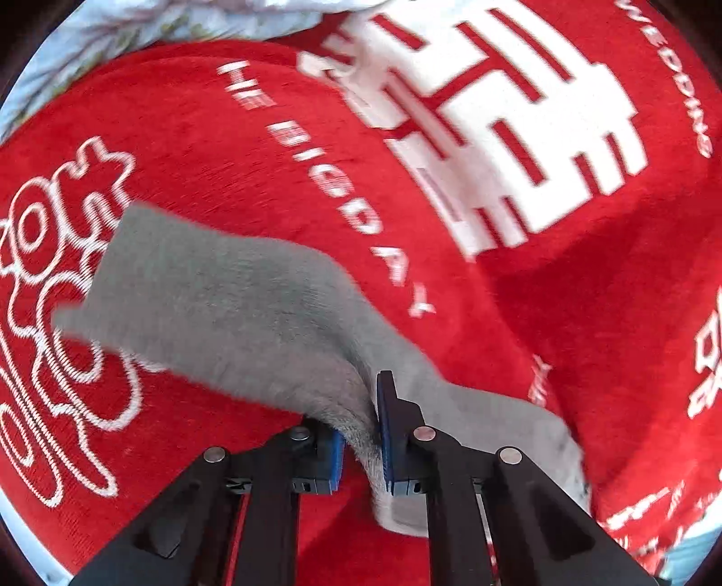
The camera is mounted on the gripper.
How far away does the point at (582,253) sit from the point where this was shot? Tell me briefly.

About 22.0 centimetres from the camera.

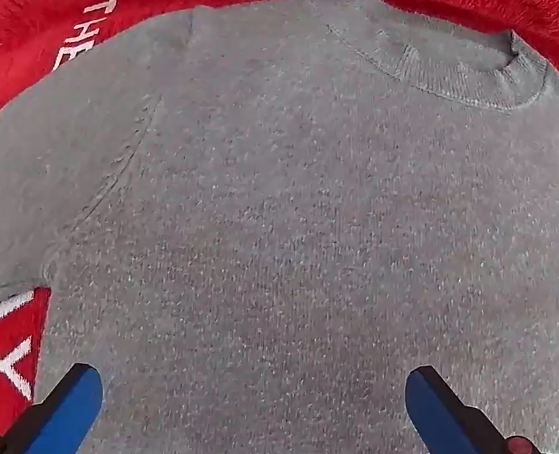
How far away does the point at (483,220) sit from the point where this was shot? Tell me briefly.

About 18.9 centimetres from the camera.

